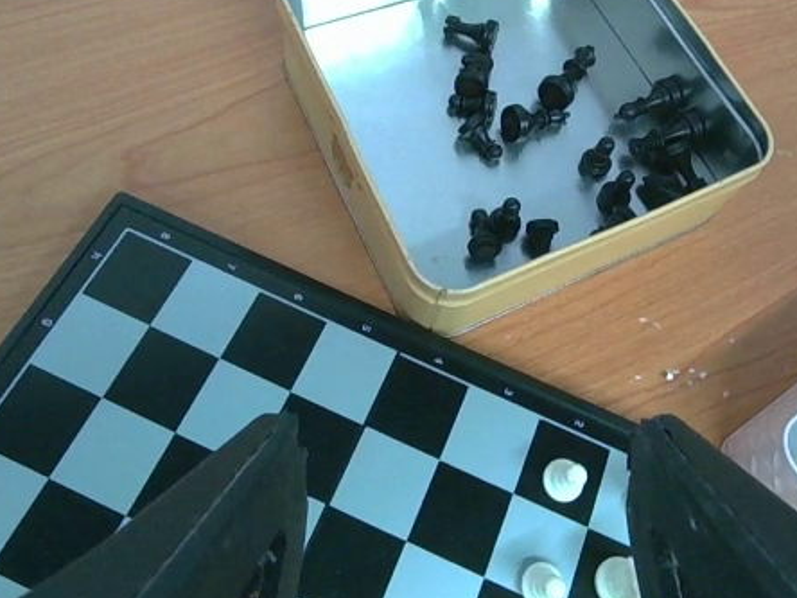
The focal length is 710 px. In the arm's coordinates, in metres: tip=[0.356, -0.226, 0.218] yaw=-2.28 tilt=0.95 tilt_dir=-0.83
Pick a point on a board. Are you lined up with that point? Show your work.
Board: pixel (167, 336)
Going straight down, the gripper lands at: (387, 543)
Gap right in the picture: about -0.091 m
Gap up in the picture: about 0.074 m
Picture right, in the arm's axes = (cos(yaw), sin(yaw)) = (cos(-2.28), sin(-2.28)) = (-0.651, -0.759)
Picture up, in the arm's axes = (-sin(yaw), cos(yaw)) = (0.759, -0.651)
Move = gap right * picture right + gap up * picture up = -0.091 * (-0.651, -0.759) + 0.074 * (0.759, -0.651) = (0.115, 0.021) m
Target = tip + move = (0.356, -0.226) + (0.115, 0.021) = (0.471, -0.205) m
Distance to move = sqrt(0.115^2 + 0.021^2) = 0.117 m
Lined up (within 0.02 m)? 0.117 >= 0.02, so no
